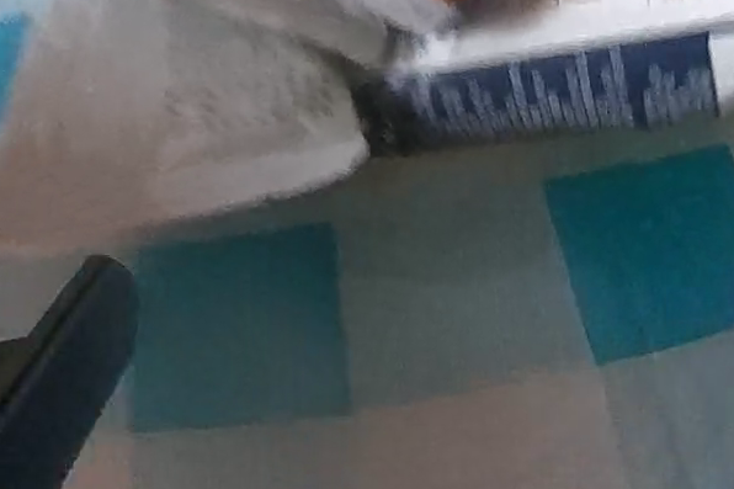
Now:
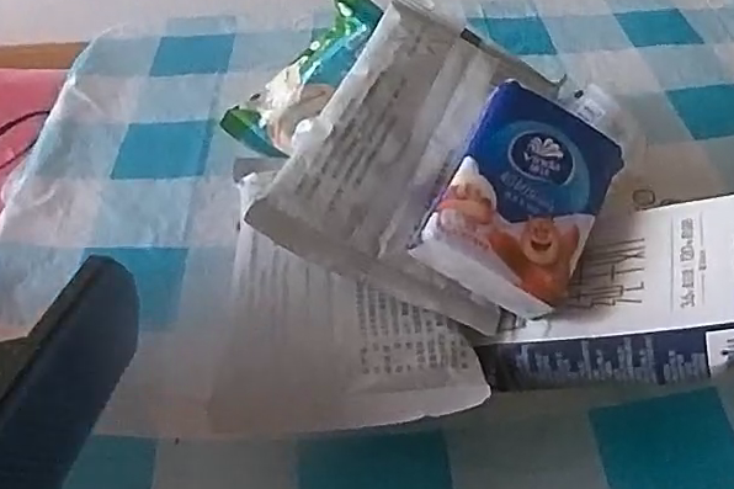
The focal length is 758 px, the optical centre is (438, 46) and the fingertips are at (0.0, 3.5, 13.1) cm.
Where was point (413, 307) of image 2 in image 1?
[250, 27]
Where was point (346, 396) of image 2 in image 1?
[156, 171]
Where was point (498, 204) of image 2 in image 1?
out of view
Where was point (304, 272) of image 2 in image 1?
out of view
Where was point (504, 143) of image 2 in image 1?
out of view
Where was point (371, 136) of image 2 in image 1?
out of view
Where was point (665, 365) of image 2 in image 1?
[645, 93]
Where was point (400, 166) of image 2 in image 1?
out of view
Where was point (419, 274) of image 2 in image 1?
out of view
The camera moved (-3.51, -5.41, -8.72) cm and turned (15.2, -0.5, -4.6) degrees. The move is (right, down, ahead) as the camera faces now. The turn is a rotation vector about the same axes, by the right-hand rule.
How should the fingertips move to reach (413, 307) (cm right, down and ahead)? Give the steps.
Same point in image 1: (250, 27)
Lens distortion: small
Without the rotation = (250, 27) rotated by (-15.2, 0.5, 4.6) degrees = (246, 216)
Disparity in x = 246 − 413 = -167 px
Pixels from centre = 246 − 438 = -192 px
Depth = (focal length × move right − pixels from centre × move ahead) / disparity = (758 × (-3.51) − (-192) × (-8.72)) / (-167) = (-2660.58 − 1674.24) / (-167) = -4334.82 / (-167) = 26.0 cm
Right of the camera ≈ -0.9 cm
Down from the camera ≈ 9.3 cm
Offset = (right, down, depth) − fingertips = (-0.9, 9.3, 26.0) − (0.0, 3.5, 13.1) = (-0.9, 5.8, 12.9) cm
Is that point where the fingertips would close? no
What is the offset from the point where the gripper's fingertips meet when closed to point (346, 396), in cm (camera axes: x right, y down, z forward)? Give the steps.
Same point in image 1: (156, 171)
Lens distortion: large, but it has little effect on this depth
Without the rotation = (156, 171) rotated by (-15.2, 0.5, 4.6) degrees = (123, 366)
Disparity in x = 123 − 346 = -223 px
Pixels from centre = 123 − 438 = -315 px
Depth = (focal length × move right − pixels from centre × move ahead) / disparity = (758 × (-3.51) − (-315) × (-8.72)) / (-223) = (-2660.58 − 2746.8) / (-223) = -5407.38 / (-223) = 24.2 cm
Right of the camera ≈ -3.2 cm
Down from the camera ≈ 12.1 cm
Offset = (right, down, depth) − fingertips = (-3.2, 12.1, 24.2) − (0.0, 3.5, 13.1) = (-3.2, 8.6, 11.1) cm
Is that point where the fingertips would close? no
